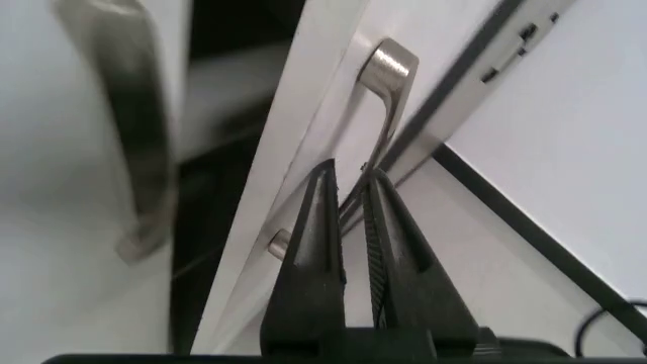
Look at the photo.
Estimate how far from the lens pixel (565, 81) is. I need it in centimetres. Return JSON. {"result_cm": 84}
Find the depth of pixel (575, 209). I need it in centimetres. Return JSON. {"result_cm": 95}
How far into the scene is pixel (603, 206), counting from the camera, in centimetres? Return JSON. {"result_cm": 91}
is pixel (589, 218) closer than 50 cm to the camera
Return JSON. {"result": false}
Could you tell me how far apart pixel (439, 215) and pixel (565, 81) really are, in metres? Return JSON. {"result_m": 0.50}
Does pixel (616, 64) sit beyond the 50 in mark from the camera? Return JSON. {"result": false}
